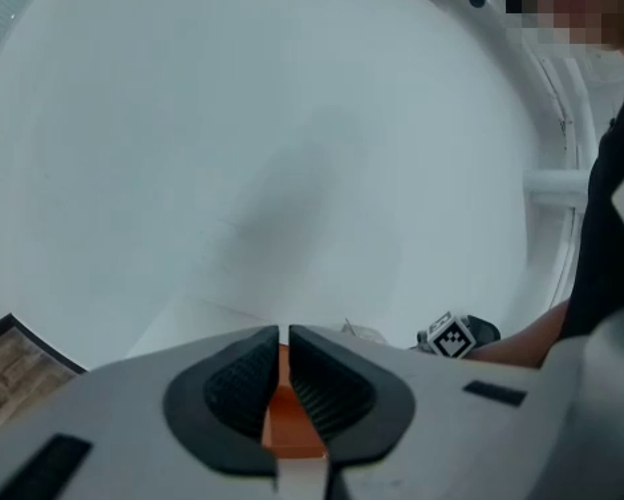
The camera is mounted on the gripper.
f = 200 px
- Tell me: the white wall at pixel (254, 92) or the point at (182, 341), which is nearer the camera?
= point at (182, 341)
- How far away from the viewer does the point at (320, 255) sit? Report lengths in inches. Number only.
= 27.5
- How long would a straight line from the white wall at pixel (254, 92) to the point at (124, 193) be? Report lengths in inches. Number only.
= 20.9
